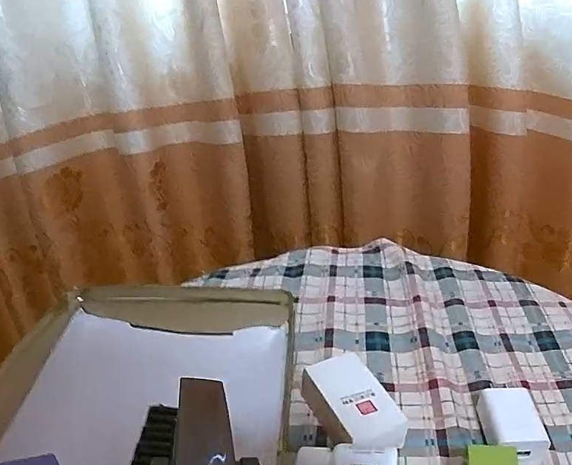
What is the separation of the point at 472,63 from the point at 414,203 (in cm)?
22.9

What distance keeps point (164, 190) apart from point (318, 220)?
0.775ft

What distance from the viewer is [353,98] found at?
1.960 feet

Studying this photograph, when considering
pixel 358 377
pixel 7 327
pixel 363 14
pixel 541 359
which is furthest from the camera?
pixel 7 327

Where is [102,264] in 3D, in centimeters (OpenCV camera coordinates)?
(-33.2, 5.1, 78.7)

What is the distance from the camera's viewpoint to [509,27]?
54.0 centimetres

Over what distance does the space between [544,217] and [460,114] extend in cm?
27.3

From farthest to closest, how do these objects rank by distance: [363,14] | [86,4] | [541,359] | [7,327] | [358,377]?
[7,327], [86,4], [363,14], [541,359], [358,377]

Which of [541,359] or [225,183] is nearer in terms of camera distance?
[541,359]

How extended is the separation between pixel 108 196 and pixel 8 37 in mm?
336

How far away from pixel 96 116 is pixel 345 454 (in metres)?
0.69

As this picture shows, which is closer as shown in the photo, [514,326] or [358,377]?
[358,377]

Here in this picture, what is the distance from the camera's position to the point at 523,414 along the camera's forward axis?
9.98 inches

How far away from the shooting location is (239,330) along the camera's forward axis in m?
0.37

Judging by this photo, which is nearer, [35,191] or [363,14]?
[363,14]

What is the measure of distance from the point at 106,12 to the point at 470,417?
0.64 m

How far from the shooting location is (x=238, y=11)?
1.944 ft

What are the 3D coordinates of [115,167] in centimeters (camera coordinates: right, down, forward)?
(-27.8, -11.9, 73.0)

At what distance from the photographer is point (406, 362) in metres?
0.34

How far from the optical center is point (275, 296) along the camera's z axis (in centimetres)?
35.5

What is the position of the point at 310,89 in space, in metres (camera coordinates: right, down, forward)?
(0.038, -0.197, 0.606)

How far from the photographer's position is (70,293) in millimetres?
357

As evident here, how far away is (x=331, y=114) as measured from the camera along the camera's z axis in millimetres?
618
